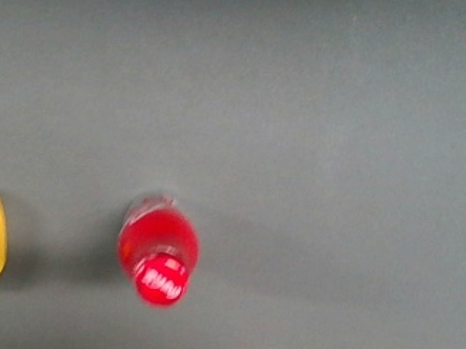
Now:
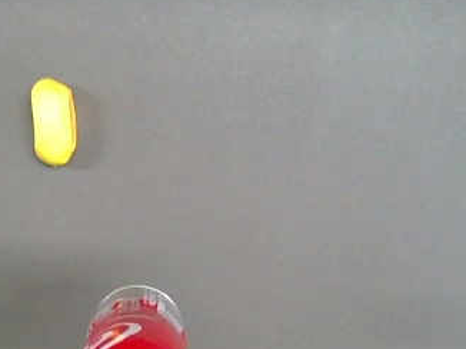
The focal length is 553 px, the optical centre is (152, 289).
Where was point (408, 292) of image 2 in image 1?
out of view
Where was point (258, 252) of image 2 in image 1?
out of view
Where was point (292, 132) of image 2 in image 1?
[279, 255]
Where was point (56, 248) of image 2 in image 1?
out of view
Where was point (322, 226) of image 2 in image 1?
out of view
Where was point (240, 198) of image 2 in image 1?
[213, 332]
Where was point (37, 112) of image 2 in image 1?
out of view
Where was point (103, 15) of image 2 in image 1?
[43, 106]
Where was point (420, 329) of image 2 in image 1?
out of view
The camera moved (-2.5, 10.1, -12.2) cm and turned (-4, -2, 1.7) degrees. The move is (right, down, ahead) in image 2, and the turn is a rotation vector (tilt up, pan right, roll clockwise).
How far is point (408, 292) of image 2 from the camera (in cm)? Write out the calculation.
In image 1: out of view, so can't triangulate
Depth ~ 63.3 cm
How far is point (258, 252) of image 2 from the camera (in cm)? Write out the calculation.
In image 1: out of view, so can't triangulate
Depth ~ 61.6 cm
